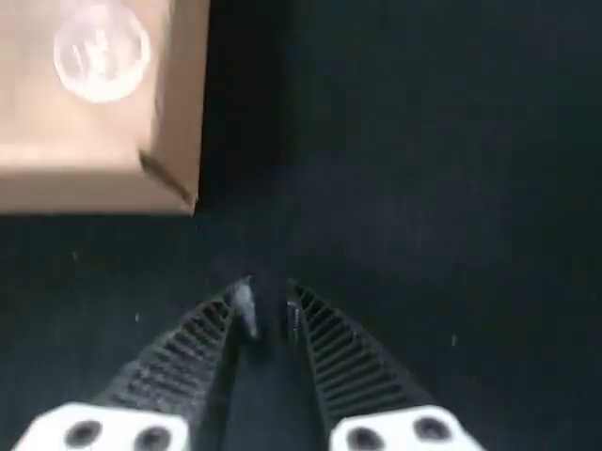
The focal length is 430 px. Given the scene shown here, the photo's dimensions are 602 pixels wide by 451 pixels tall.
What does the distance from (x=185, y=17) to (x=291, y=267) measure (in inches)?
3.29

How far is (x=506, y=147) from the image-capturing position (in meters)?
0.149

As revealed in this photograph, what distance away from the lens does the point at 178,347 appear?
3.84 inches

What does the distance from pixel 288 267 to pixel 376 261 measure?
3.0 centimetres

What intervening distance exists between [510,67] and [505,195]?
0.047 meters

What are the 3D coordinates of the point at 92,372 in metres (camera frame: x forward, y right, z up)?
(0.142, -0.067, -0.050)

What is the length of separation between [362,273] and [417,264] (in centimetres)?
1.8

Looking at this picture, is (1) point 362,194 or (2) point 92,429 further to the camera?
(1) point 362,194

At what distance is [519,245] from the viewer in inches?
5.66

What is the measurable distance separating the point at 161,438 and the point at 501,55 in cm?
15.9

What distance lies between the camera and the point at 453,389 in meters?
0.134

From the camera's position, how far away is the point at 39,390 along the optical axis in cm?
14.2

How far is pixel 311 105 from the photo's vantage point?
0.505 ft

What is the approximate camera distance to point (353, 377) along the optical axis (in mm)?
92

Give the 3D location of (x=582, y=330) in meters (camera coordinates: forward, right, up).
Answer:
(0.137, 0.092, -0.035)

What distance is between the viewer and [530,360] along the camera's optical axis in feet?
0.443

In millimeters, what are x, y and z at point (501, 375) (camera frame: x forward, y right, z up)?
(134, 65, -48)

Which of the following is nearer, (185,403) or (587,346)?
(185,403)

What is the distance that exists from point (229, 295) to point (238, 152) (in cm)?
5.7

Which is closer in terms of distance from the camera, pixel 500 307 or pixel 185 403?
pixel 185 403

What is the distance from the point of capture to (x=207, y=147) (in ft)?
0.503
